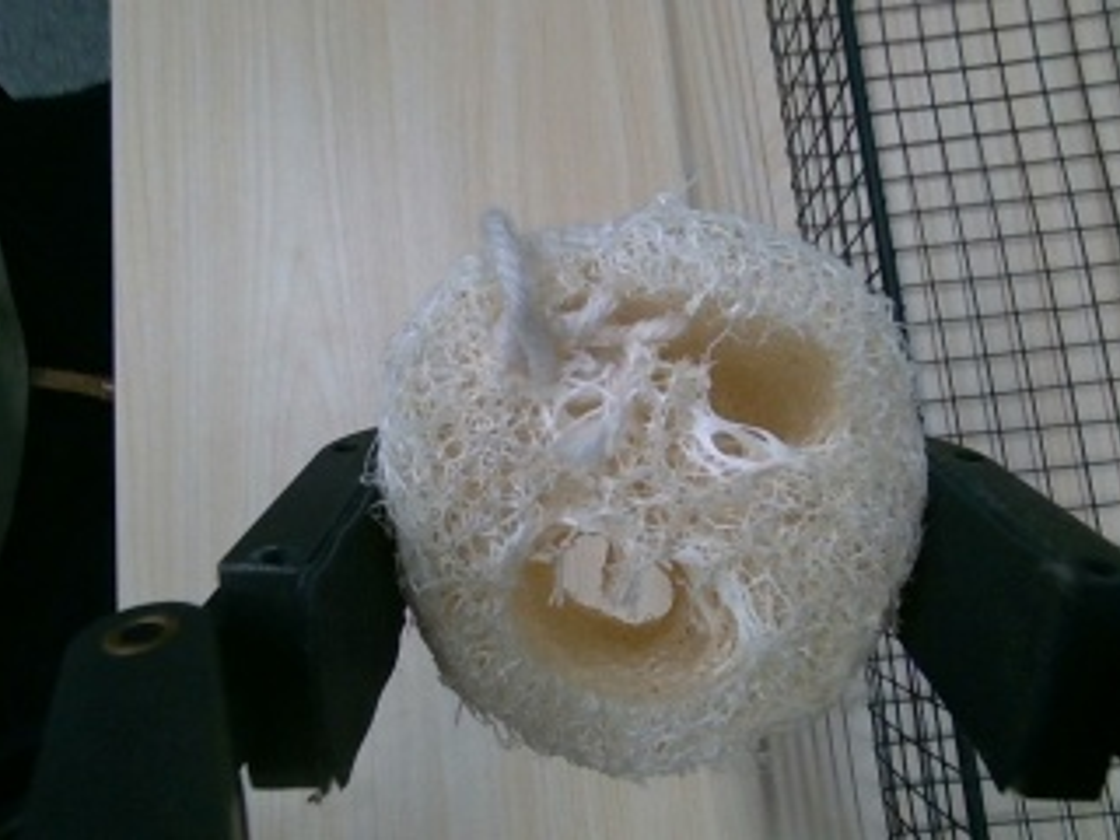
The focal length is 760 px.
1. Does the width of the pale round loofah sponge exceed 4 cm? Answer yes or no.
yes
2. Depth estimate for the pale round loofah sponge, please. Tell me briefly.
The depth of the pale round loofah sponge is 7.7 cm.
